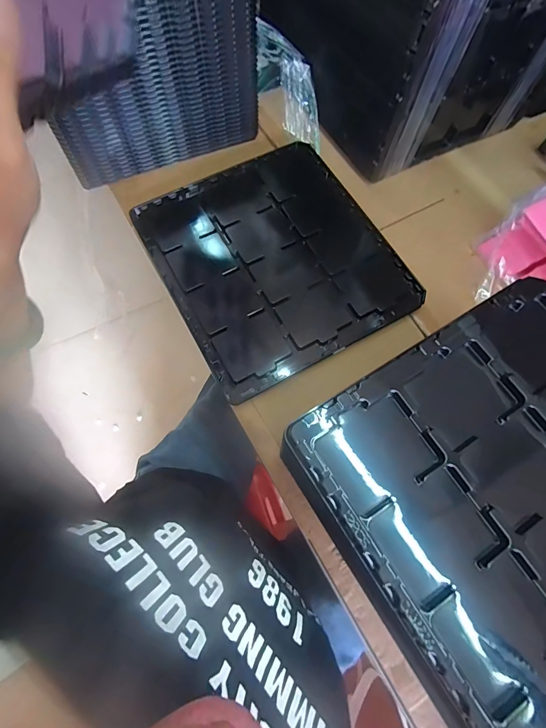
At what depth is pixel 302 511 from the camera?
0.467 meters

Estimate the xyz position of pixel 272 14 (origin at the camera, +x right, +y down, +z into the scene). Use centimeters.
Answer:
(-0.1, -59.1, 60.1)

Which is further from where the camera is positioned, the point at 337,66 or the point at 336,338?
the point at 337,66

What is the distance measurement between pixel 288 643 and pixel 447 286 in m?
0.527

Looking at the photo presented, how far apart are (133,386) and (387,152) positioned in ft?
3.376

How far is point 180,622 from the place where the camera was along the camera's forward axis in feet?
0.738

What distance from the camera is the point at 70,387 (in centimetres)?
120.4

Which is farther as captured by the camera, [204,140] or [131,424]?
[131,424]

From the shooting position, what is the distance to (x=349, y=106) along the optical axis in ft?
1.981

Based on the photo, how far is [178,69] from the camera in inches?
20.63

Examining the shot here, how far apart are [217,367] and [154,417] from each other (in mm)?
797

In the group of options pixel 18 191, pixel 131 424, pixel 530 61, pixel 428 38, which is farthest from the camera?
pixel 131 424

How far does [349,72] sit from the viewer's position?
1.914 ft

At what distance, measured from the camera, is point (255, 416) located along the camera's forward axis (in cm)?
49.8

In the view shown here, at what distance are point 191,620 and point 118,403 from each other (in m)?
1.106

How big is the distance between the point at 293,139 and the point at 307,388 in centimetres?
47.2

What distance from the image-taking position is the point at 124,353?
1260mm

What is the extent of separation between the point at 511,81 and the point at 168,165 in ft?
1.955

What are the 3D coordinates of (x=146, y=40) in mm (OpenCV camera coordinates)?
(-169, -431, 474)

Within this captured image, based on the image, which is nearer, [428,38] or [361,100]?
[428,38]

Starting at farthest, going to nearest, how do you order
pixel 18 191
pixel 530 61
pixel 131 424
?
pixel 131 424, pixel 530 61, pixel 18 191

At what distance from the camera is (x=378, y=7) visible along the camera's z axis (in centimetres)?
52.3

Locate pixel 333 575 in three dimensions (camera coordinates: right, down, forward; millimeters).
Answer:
(75, 260, 437)
